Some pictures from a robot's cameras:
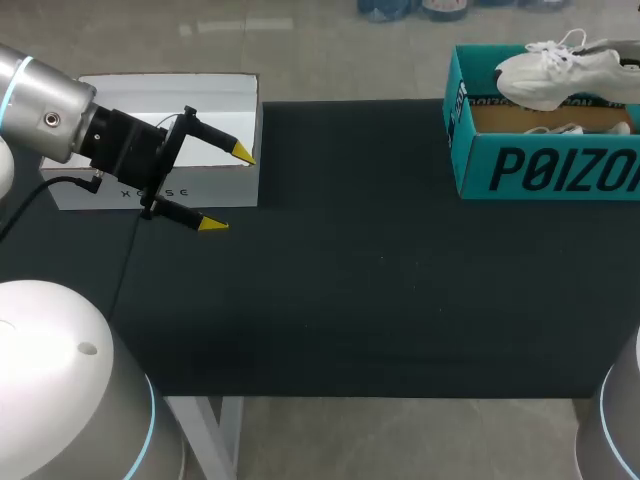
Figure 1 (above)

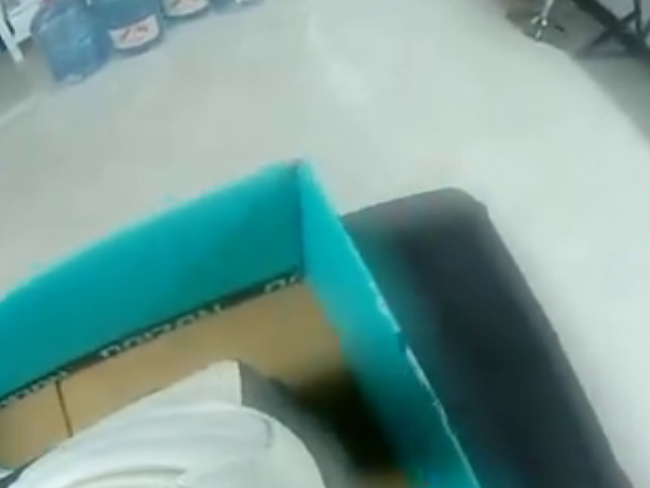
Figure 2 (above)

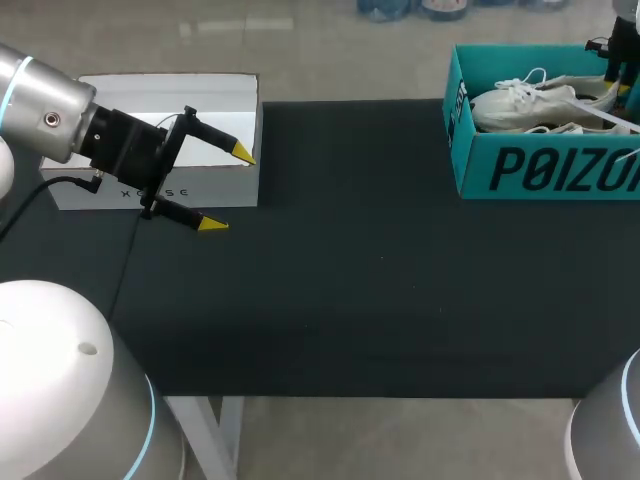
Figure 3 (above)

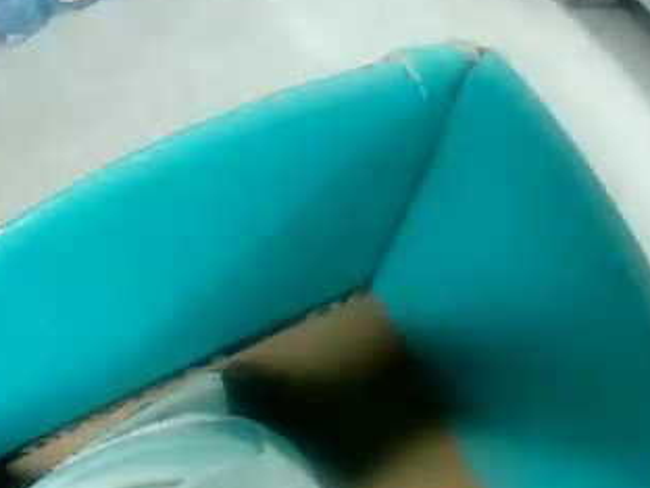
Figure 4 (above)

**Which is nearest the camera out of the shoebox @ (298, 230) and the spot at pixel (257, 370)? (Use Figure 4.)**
the shoebox @ (298, 230)

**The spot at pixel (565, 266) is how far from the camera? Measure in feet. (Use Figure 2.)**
4.2 ft

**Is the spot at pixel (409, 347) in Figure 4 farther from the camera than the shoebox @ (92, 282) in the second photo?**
no

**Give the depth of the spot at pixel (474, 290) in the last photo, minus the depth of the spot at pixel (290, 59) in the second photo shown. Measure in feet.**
-5.3 ft

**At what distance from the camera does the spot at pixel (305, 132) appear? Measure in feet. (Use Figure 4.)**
0.3 ft

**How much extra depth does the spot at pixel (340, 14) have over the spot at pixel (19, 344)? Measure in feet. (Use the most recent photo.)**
0.7 ft

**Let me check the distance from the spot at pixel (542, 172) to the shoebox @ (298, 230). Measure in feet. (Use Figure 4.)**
0.2 ft

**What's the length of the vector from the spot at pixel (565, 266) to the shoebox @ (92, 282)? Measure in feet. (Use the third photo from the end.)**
4.5 ft

